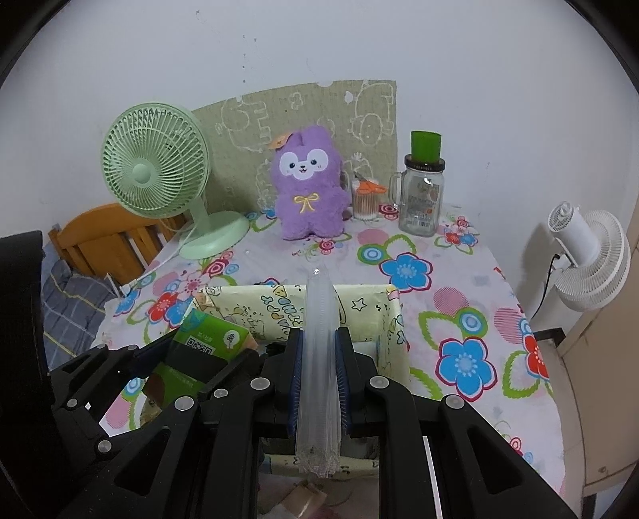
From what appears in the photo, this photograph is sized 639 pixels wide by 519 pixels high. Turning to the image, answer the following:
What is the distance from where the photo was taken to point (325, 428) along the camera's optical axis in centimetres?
9.3

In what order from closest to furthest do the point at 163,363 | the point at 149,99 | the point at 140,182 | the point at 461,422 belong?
the point at 461,422
the point at 163,363
the point at 140,182
the point at 149,99

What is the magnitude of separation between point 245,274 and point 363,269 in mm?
195

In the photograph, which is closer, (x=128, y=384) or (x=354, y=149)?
(x=128, y=384)

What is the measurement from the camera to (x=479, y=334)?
258 millimetres

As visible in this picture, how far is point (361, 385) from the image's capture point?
0.076 metres

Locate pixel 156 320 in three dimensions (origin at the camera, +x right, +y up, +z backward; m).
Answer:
(-0.268, -0.079, -0.340)

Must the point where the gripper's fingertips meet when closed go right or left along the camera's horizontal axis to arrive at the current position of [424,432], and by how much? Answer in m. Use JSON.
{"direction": "right", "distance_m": 0.035}

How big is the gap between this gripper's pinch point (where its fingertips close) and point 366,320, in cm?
11.5

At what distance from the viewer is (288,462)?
0.362ft

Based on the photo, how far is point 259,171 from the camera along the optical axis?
0.521 metres

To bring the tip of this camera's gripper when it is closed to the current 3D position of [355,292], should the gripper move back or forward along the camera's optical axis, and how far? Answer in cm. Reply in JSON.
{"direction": "forward", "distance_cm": 8.6}

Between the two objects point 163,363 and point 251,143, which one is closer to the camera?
point 163,363

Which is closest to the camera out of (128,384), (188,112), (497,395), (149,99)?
(497,395)

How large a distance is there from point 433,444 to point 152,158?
1.418ft

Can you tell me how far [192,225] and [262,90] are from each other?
34.6 cm

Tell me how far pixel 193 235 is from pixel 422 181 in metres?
0.472

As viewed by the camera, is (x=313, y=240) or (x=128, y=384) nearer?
(x=128, y=384)

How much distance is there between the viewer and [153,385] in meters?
0.116

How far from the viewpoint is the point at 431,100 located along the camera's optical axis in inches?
14.48

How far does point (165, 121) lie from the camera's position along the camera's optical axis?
0.260 m

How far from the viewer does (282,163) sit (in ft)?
1.391

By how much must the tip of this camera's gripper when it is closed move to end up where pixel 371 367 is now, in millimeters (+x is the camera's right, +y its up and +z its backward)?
(20, -1, 38)

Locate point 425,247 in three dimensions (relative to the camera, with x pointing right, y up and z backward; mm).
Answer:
(190, 45, -402)

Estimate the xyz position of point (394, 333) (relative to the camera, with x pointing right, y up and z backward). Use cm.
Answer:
(5.8, -4.6, -17.6)

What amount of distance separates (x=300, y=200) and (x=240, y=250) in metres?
0.152

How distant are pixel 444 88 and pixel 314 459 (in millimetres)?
585
